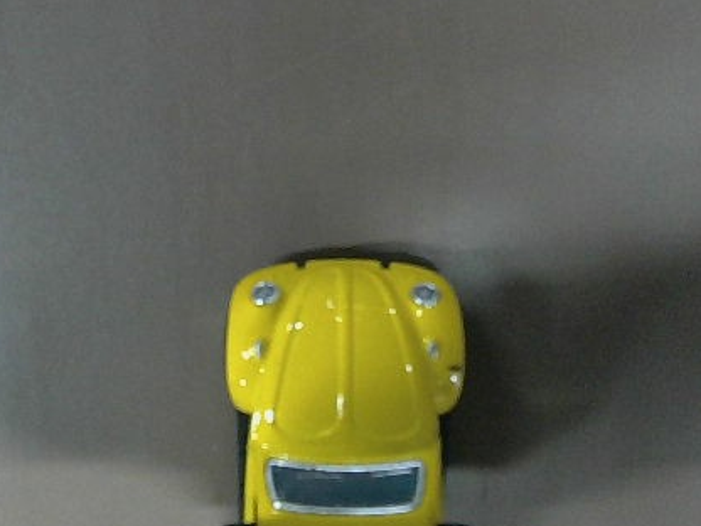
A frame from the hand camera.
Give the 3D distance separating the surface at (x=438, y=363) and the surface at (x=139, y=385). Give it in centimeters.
6.9
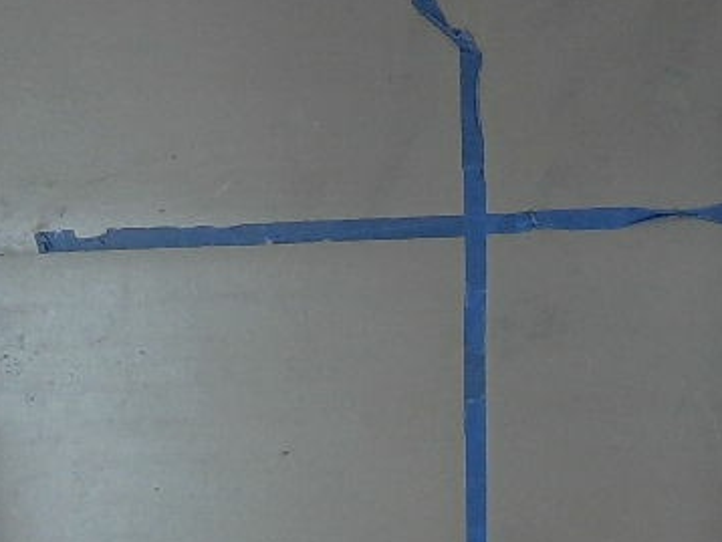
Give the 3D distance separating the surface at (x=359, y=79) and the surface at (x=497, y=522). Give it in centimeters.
22.6
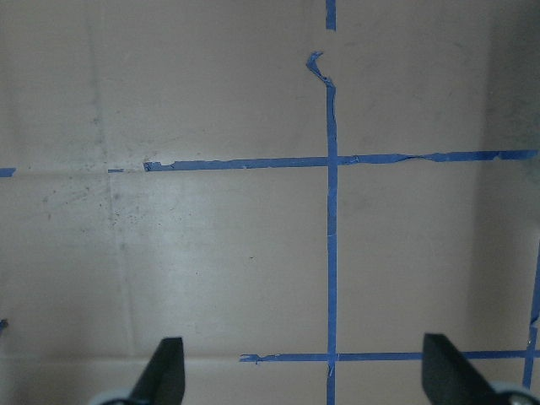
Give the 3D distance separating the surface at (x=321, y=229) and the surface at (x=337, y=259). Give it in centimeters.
4.0
